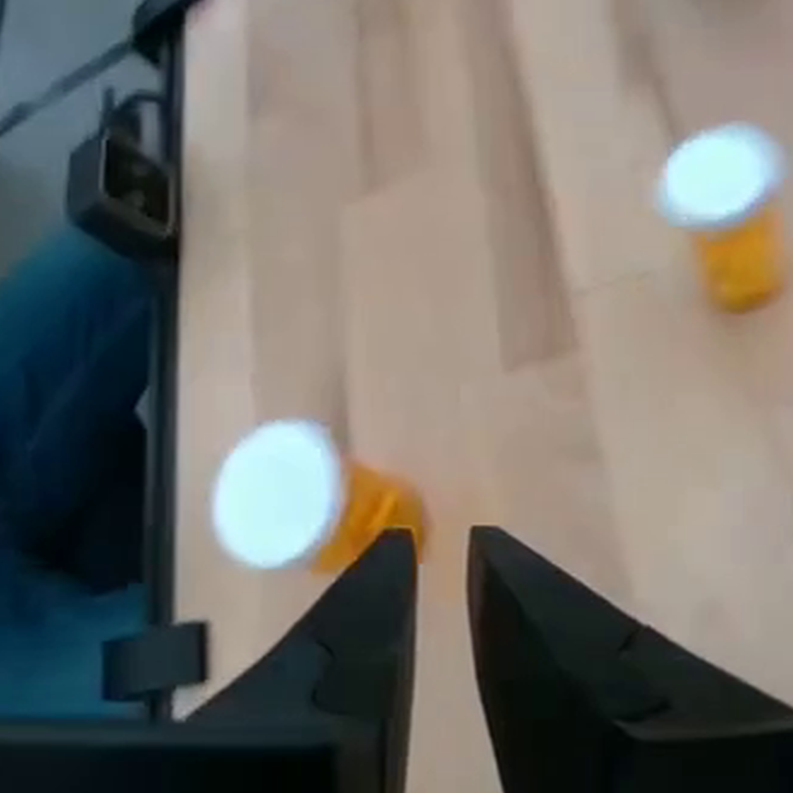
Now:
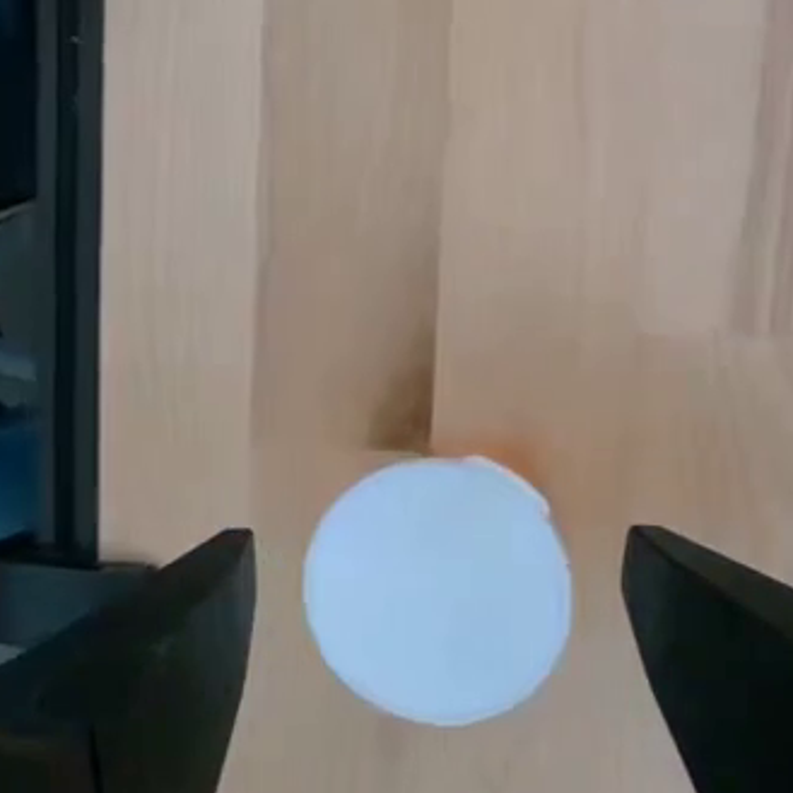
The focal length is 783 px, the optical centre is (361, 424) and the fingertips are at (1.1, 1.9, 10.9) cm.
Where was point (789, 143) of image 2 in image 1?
[513, 260]
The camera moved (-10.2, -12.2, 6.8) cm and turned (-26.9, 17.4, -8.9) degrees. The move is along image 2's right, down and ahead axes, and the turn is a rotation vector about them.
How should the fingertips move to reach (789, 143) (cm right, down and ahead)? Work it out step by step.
Same point in image 1: (513, 260)
Lens distortion: small
Without the rotation = (513, 260) rotated by (26.9, -17.4, 8.9) degrees = (339, -181)
Parallax in x = 339 - 789 = -450 px
Pixels from centre = 339 - 361 = -22 px
Depth = (focal length * move right - pixels from centre * move ahead) / parallax = (783 * (-10.2) - (-22) * 6.8) / (-450) = (-7986.6 - (-149.6)) / (-450) = -7837 / (-450) = 17.4 cm
Right of the camera = (x - centre x) * depth / focal length = (789 - 361) * 17.4 / 783 = 9.5 cm
Down from the camera = (y - centre y) * depth / focal length = (143 - 424) * 17.4 / 783 = -6.2 cm
From the fingertips = (right, down, depth) - fingertips = (9.5, -6.2, 17.4) - (1.1, 1.9, 10.9) = (8.4, -8.1, 6.5) cm
Between the fingers? no
